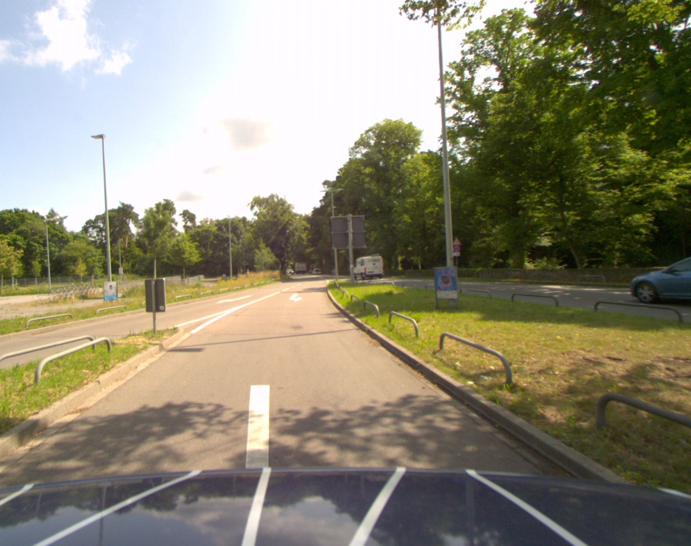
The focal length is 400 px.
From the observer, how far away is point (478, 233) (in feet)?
132

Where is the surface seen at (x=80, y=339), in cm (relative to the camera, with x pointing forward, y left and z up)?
(940, 706, -178)

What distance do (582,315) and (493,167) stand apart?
69.4 ft

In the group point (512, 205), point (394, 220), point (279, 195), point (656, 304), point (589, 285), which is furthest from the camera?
point (279, 195)

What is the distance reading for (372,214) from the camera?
6448cm

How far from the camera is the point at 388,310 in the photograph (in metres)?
12.7

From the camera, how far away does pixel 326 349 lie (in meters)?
8.09

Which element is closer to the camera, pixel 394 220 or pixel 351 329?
pixel 351 329

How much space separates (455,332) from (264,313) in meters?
7.63

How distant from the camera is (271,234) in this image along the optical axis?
59533mm

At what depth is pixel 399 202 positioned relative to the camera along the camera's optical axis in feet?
185

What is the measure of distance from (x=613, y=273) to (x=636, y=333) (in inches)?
722

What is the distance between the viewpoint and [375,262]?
131 feet

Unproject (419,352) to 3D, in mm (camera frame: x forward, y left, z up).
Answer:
(7215, -1155, -1363)

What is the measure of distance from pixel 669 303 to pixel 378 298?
821 cm

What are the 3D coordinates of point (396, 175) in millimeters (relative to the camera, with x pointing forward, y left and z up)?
(54760, -5951, 12961)

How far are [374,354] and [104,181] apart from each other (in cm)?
1691

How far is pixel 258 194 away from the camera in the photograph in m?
77.6

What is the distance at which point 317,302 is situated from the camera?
1859 centimetres

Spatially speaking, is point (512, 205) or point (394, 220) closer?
point (512, 205)

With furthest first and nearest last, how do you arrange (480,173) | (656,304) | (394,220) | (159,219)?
(394,220)
(480,173)
(159,219)
(656,304)

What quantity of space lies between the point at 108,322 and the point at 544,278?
26805mm

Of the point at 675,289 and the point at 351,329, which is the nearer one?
the point at 351,329
